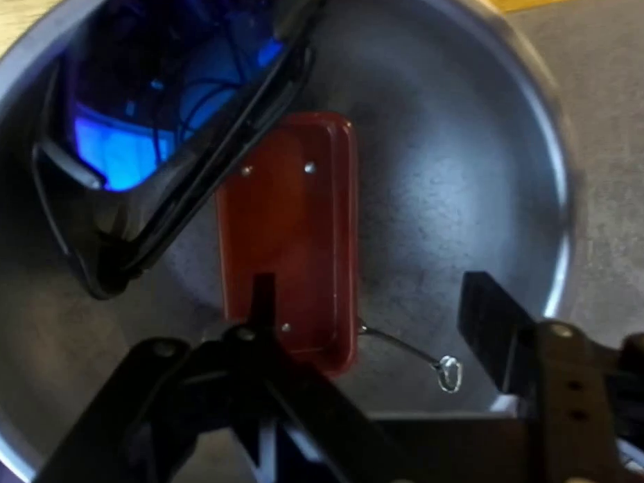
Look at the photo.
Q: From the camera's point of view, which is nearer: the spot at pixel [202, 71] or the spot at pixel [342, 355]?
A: the spot at pixel [202, 71]
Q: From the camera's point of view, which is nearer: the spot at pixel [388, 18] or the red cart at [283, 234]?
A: the spot at pixel [388, 18]
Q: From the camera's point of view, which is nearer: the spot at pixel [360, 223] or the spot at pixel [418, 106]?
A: the spot at pixel [418, 106]
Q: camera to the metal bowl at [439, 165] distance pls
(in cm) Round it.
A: 21 cm
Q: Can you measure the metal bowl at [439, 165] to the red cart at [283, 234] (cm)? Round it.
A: 7 cm
